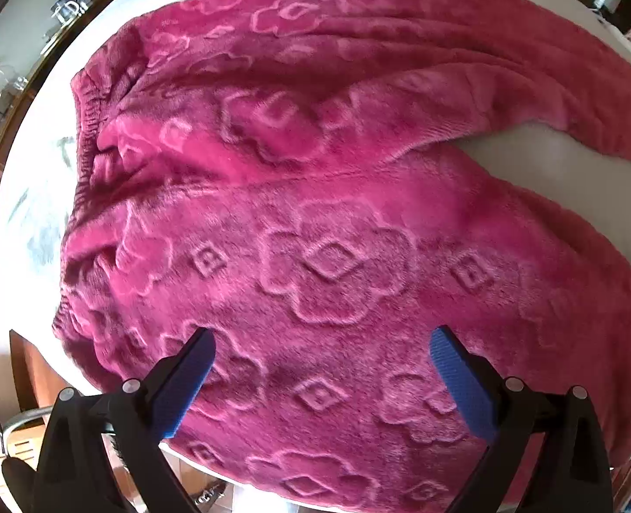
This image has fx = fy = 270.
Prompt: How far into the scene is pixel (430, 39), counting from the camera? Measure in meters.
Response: 0.123

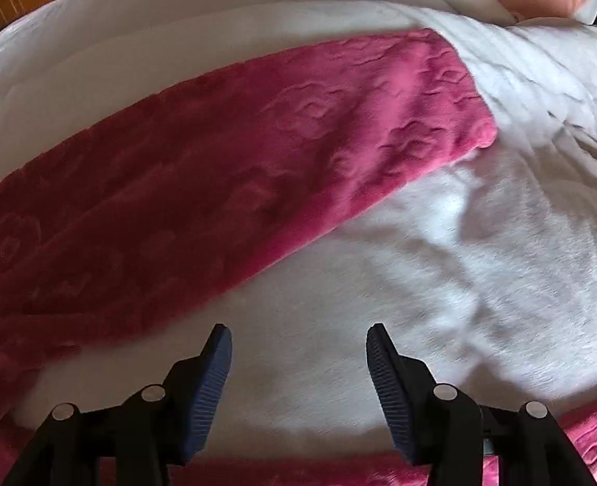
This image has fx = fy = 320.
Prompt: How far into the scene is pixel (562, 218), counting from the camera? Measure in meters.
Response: 0.227

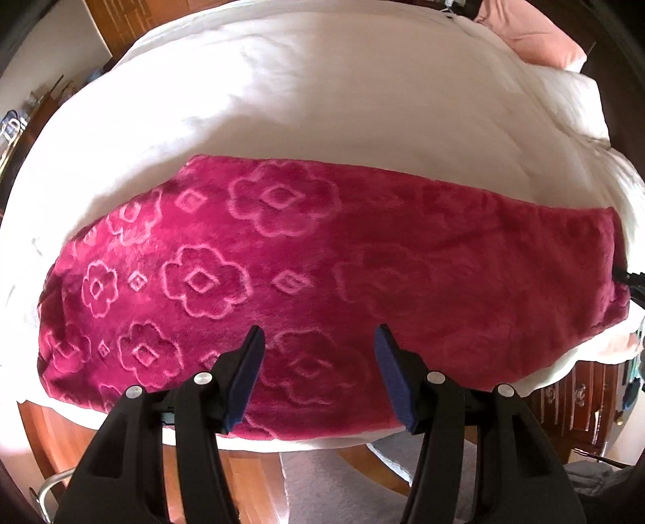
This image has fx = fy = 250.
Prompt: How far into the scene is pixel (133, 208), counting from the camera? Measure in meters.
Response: 0.213

